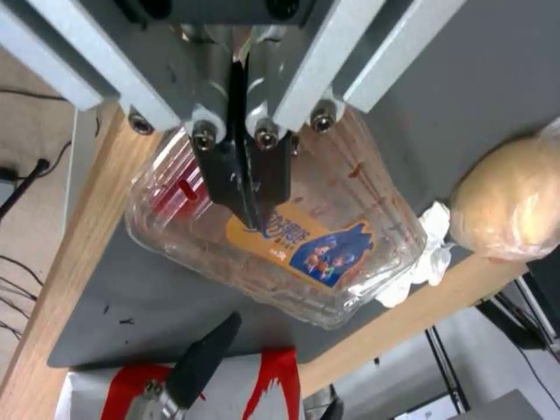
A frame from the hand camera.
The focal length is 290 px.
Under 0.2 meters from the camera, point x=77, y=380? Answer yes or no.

No

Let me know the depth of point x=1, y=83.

Approx. 0.804 meters

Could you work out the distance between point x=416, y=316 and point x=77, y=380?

Approx. 0.511 meters

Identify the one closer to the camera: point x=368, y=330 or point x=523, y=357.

Point x=368, y=330

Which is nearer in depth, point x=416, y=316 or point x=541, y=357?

Point x=416, y=316

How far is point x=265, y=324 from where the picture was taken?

Approx. 0.342 meters

